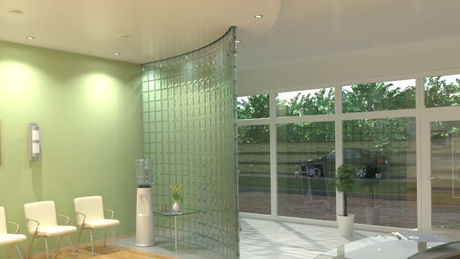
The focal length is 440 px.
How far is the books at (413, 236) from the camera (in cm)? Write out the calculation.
Edge pixels: (400, 234), (427, 236)
True span ≈ 16.3 cm
Span in pixels = √((427 - 400)² + (236 - 234)²) = 27 px
Distance from the camera = focal length × true span / span in pixels = 440 × 16.3 / 27 = 265.6 cm
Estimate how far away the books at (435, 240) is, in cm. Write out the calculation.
Edge pixels: (414, 240), (452, 240)
True span ≈ 22.2 cm
Span in pixels = 452 - 414 = 38 px
Distance from the camera = focal length × true span / span in pixels = 440 × 22.2 / 38 = 257.1 cm
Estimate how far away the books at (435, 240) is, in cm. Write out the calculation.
Edge pixels: (413, 239), (452, 239)
True span ≈ 23.2 cm
Span in pixels = 452 - 413 = 39 px
Distance from the camera = focal length × true span / span in pixels = 440 × 23.2 / 39 = 261.7 cm
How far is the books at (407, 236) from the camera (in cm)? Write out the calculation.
Edge pixels: (391, 232), (420, 238)
True span ≈ 18.2 cm
Span in pixels = √((420 - 391)² + (238 - 232)²) = 30 px
Distance from the camera = focal length × true span / span in pixels = 440 × 18.2 / 30 = 266.9 cm
